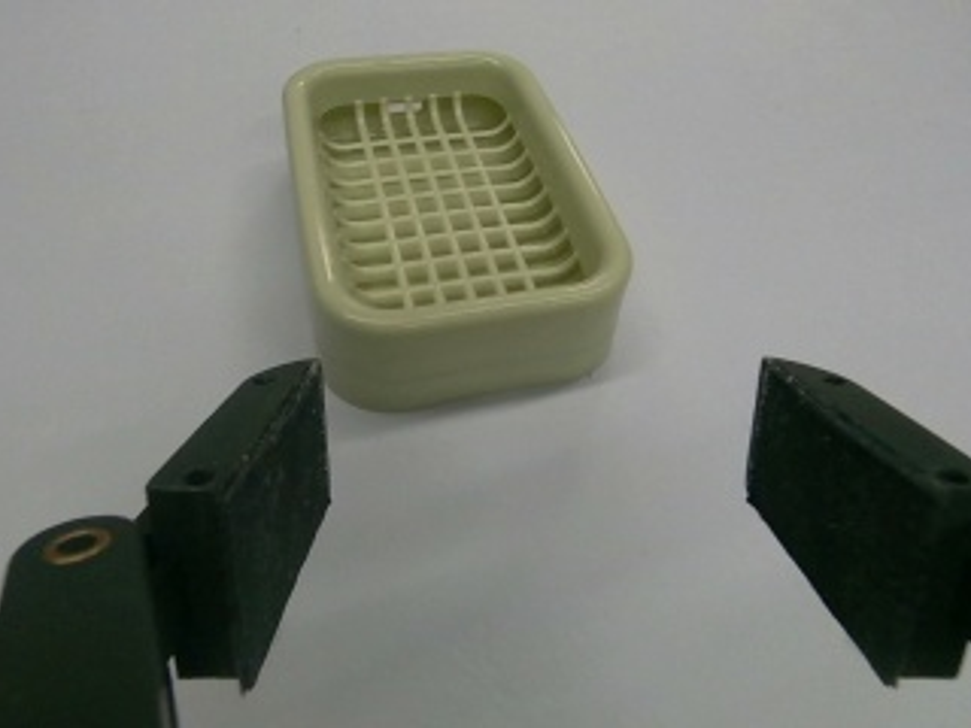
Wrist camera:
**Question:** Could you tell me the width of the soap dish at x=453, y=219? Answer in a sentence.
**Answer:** Measured across, the soap dish at x=453, y=219 comes to 8.2 centimetres.

